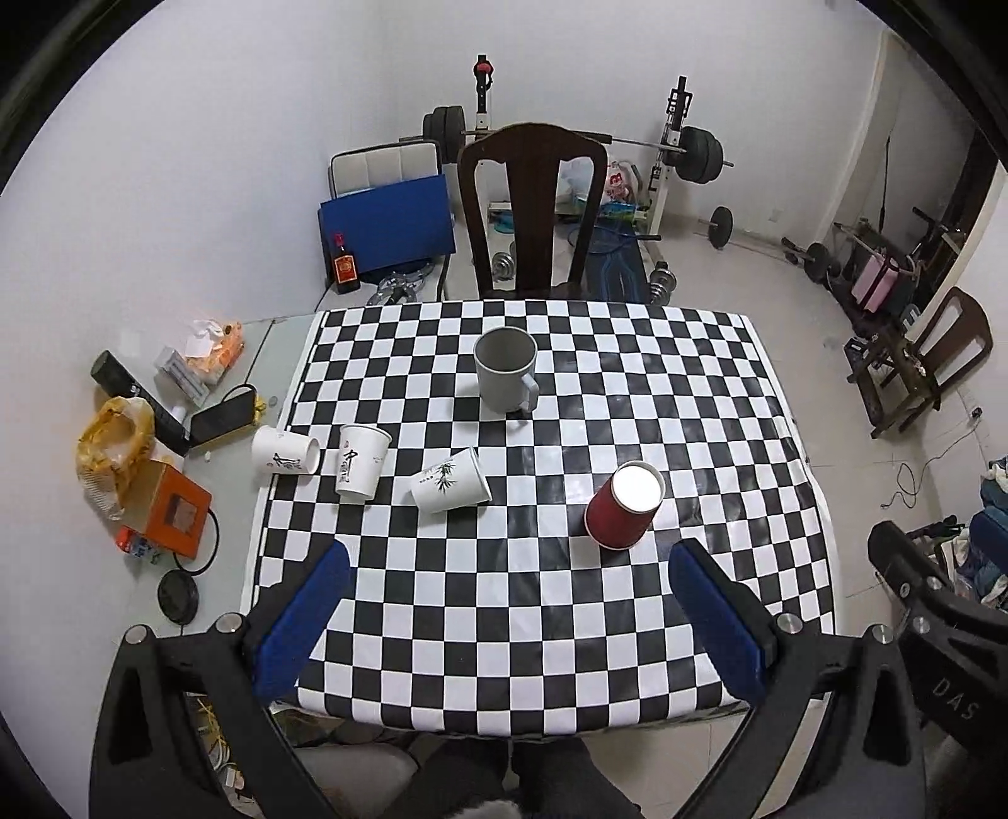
I need the width of the bamboo cup @ column 451, row 487. Report lengths in centimeters.
The physical width of the bamboo cup @ column 451, row 487 comes out to 6.1 cm.

